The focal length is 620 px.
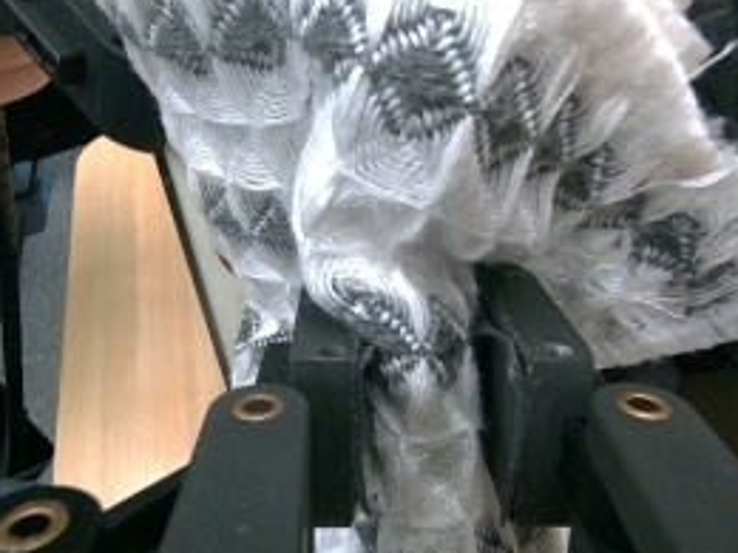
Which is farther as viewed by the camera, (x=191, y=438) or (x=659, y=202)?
(x=191, y=438)

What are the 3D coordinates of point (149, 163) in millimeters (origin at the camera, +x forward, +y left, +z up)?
(431, 154, 80)

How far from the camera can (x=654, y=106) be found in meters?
0.074

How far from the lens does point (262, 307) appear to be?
0.107 meters

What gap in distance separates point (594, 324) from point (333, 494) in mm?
47

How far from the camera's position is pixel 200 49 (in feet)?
0.260

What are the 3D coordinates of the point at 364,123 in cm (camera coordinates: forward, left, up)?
(7.2, 0.0, 1.8)

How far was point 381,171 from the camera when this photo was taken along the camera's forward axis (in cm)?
7.4

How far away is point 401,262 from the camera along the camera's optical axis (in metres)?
0.079

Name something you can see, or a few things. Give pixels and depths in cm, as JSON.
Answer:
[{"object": "bunched patterned cloth", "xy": [432, 109], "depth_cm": 7.0}]

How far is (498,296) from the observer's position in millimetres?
86

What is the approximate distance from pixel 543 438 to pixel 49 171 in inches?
67.51

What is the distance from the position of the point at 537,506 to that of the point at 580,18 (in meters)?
0.060

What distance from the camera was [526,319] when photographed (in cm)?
8.1

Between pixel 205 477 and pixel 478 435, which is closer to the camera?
pixel 205 477

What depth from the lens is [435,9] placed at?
6.5 cm

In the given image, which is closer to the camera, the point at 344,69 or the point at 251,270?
the point at 344,69
